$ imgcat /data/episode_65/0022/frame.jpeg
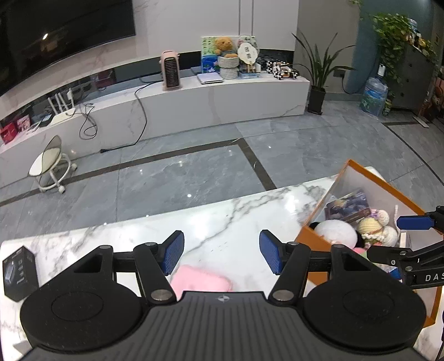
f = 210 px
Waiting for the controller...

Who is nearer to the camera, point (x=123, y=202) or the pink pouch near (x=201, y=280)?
pink pouch near (x=201, y=280)
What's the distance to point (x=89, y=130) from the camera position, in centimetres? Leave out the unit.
109.0
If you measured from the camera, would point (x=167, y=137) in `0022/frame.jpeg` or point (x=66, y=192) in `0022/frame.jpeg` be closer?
point (x=66, y=192) in `0022/frame.jpeg`
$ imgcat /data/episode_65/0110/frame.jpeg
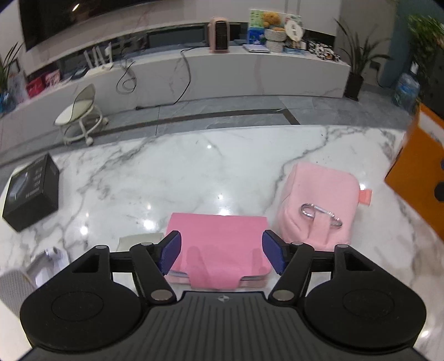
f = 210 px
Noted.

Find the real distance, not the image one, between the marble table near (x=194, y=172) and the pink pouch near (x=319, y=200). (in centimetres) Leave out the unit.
16.6
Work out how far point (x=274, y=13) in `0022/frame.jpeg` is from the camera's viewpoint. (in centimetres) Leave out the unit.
108.8
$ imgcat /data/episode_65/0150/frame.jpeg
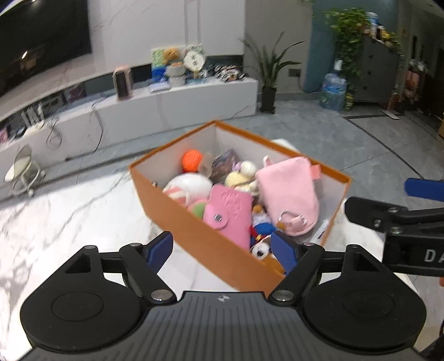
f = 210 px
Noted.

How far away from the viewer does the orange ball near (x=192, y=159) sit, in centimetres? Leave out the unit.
37.7
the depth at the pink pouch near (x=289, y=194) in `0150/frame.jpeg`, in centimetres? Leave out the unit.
30.3
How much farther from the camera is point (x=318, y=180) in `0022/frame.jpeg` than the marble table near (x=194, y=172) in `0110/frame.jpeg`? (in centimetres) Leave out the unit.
19.6
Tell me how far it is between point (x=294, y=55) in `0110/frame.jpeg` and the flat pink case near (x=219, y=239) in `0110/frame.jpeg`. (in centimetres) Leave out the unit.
138.9
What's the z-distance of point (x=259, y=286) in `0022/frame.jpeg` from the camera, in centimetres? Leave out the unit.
31.6
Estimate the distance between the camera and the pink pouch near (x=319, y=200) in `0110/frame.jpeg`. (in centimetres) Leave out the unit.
19.7
